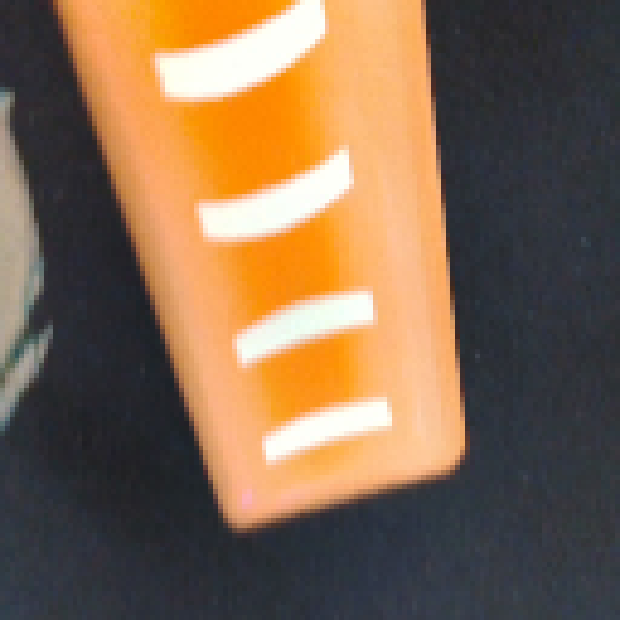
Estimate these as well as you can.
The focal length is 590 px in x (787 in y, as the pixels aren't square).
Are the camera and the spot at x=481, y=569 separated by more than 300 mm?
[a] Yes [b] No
[b]
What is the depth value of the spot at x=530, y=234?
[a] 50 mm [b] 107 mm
[b]
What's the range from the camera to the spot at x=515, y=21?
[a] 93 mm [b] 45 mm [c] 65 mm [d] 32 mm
[a]
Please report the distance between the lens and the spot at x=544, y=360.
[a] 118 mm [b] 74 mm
[a]
